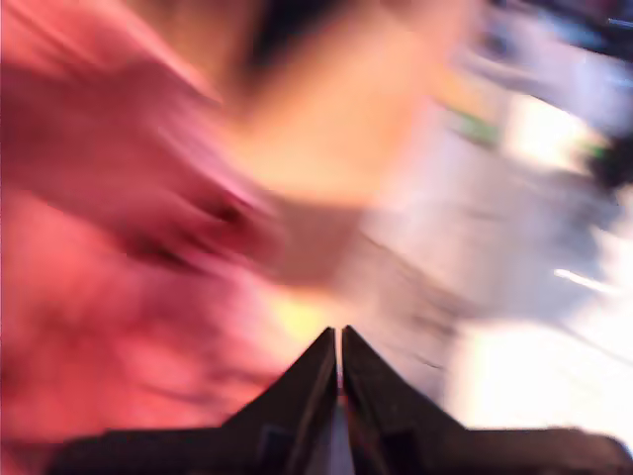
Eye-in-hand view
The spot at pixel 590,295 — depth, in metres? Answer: 0.351 m
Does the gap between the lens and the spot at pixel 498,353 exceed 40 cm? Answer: No
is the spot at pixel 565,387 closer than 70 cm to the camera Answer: Yes
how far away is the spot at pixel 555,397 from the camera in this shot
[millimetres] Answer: 283 mm
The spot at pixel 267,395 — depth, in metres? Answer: 0.091 m
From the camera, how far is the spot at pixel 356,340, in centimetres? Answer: 11.9 cm
